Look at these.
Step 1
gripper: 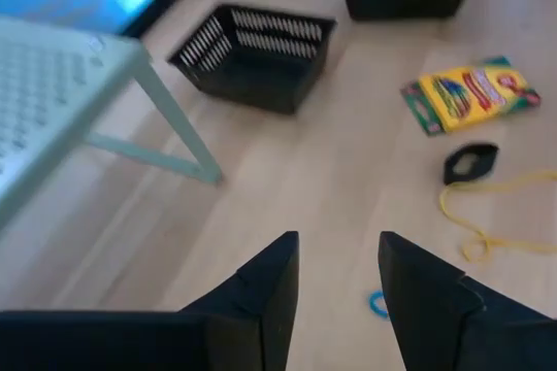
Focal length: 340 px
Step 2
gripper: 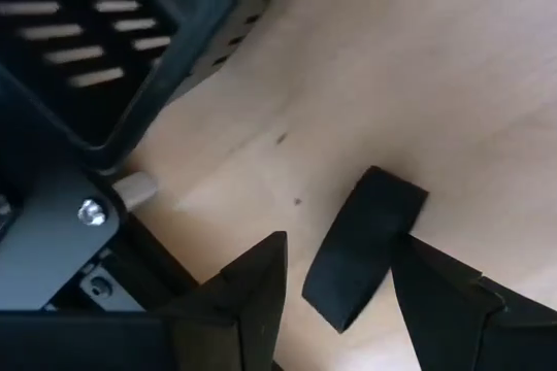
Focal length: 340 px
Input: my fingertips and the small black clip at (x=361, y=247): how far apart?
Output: 1.1 cm
